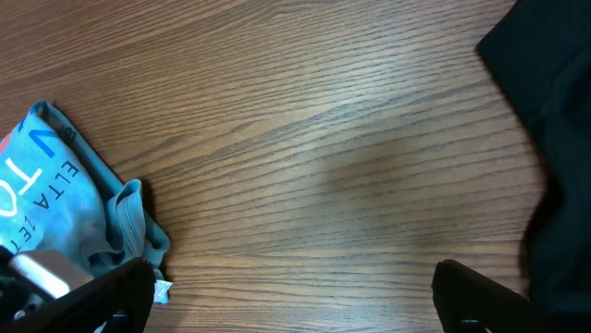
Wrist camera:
my fingertips and the black garment at column 534, row 50, less than 4 inches apart?
Options: Yes | No
Answer: No
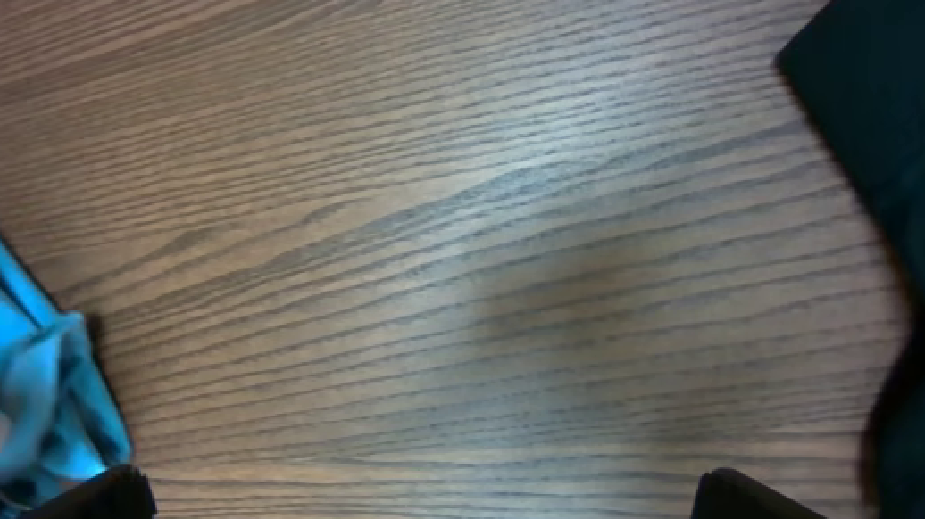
my fingertips and the black garment at column 888, row 65, less than 14 inches apart?
Options: Yes | No
Answer: Yes
